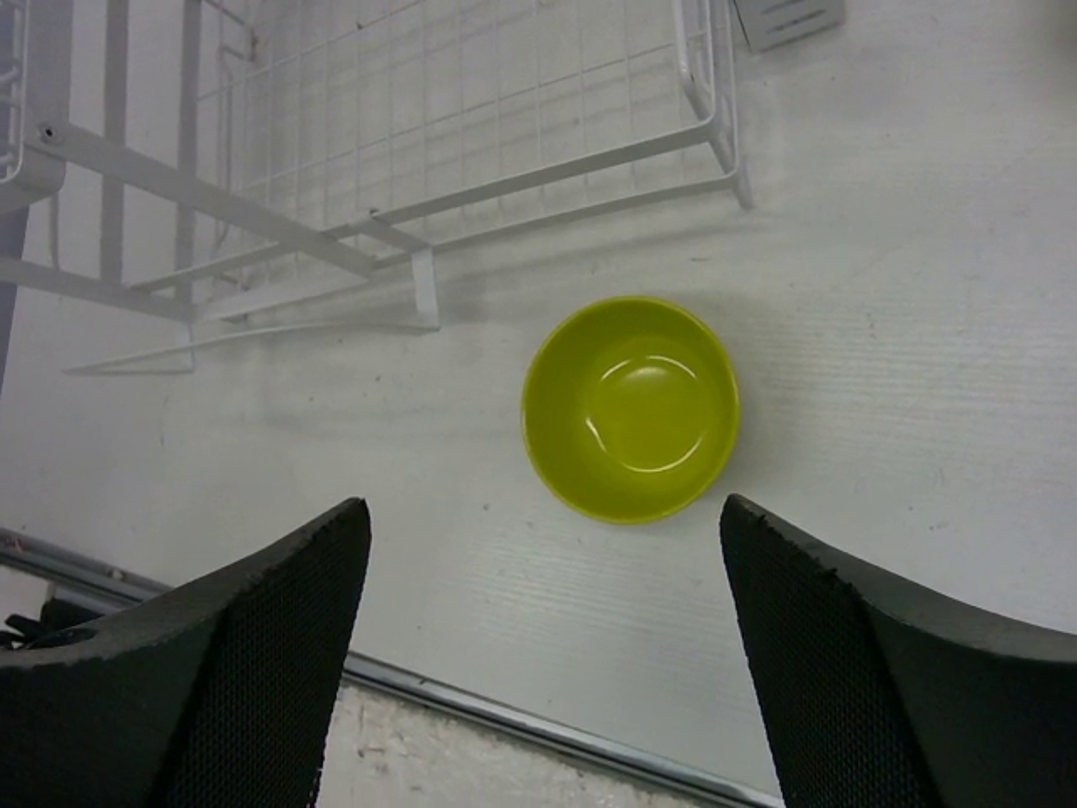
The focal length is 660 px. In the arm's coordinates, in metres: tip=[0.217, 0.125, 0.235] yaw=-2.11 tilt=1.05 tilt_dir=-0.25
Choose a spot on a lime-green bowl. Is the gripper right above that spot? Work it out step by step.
Lime-green bowl: pixel (630, 388)
Where the gripper would land: (741, 490)
Error right in the picture ≈ -0.056 m
Error up in the picture ≈ 0.056 m
Picture right, in the arm's axes = (cos(yaw), sin(yaw)) = (cos(-2.11), sin(-2.11)) = (-0.513, -0.858)
Picture up, in the arm's axes = (-sin(yaw), cos(yaw)) = (0.858, -0.513)
Move = error right * picture right + error up * picture up = -0.056 * (-0.513, -0.858) + 0.056 * (0.858, -0.513) = (0.077, 0.019) m
Target = tip + move = (0.217, 0.125) + (0.077, 0.019) = (0.294, 0.144) m
Length of the move = sqrt(0.077^2 + 0.019^2) = 0.079 m
Lined up (within 0.02 m)? 0.079 >= 0.02, so no
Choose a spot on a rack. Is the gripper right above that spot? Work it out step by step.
Rack: pixel (376, 138)
Where the gripper would land: (741, 490)
Error right in the picture ≈ -0.248 m
Error up in the picture ≈ 0.251 m
Picture right, in the arm's axes = (cos(yaw), sin(yaw)) = (cos(-2.11), sin(-2.11)) = (-0.513, -0.858)
Picture up, in the arm's axes = (-sin(yaw), cos(yaw)) = (0.858, -0.513)
Move = error right * picture right + error up * picture up = -0.248 * (-0.513, -0.858) + 0.251 * (0.858, -0.513) = (0.343, 0.084) m
Target = tip + move = (0.217, 0.125) + (0.343, 0.084) = (0.560, 0.209) m
Length of the move = sqrt(0.343^2 + 0.084^2) = 0.353 m
Lined up (within 0.02 m)? 0.353 >= 0.02, so no
